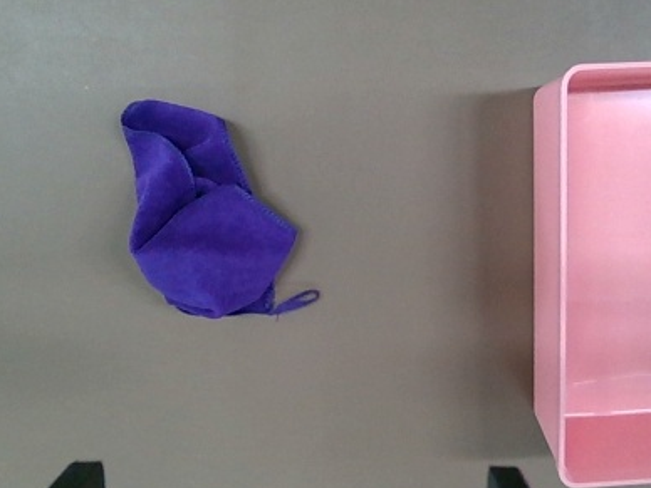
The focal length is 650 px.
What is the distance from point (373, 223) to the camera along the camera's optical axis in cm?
56.5

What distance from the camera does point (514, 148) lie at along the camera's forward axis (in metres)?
0.549

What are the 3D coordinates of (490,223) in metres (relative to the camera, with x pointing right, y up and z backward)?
(0.144, 0.018, -0.562)

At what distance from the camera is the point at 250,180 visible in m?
0.561

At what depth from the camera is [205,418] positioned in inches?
23.72

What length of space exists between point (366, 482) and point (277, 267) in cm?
22.7

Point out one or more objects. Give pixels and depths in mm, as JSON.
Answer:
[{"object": "purple cloth", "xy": [200, 230], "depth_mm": 521}, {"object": "pink bin", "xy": [544, 275], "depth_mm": 528}]

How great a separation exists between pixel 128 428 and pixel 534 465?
0.381 metres

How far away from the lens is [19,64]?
547 millimetres

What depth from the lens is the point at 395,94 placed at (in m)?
0.544

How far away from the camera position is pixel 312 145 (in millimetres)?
554

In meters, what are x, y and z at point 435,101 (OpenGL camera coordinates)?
(0.093, 0.120, -0.544)

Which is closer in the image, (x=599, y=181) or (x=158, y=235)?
(x=158, y=235)

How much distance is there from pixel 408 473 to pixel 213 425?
18.8cm

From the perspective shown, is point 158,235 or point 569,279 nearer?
point 158,235

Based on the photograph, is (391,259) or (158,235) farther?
(391,259)

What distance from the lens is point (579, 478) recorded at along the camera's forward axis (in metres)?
0.493
